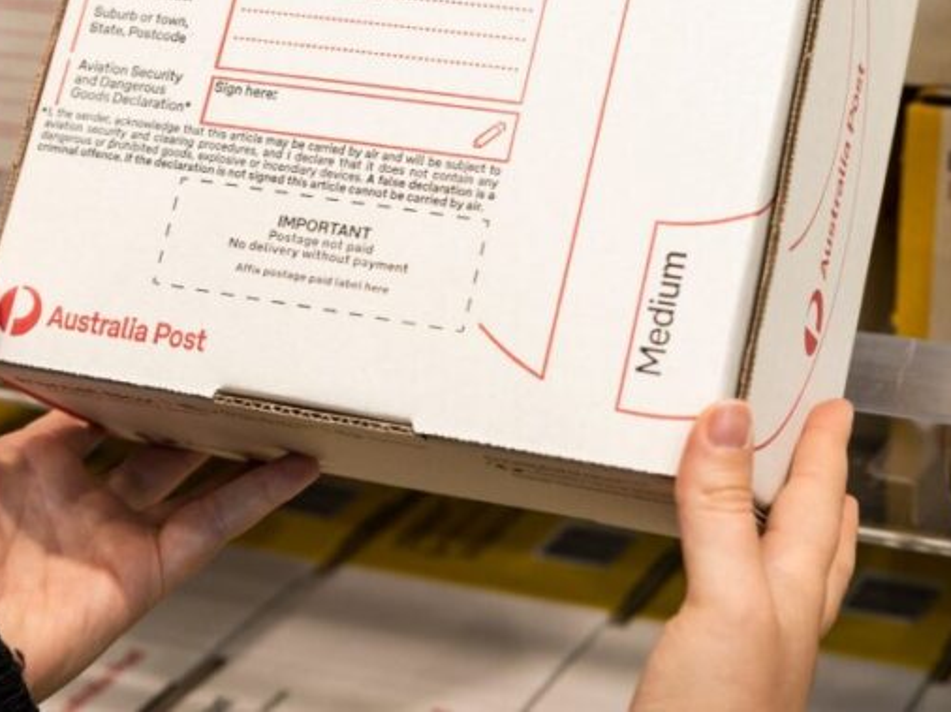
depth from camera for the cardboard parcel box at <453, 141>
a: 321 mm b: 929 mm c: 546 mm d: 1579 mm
b: 929 mm

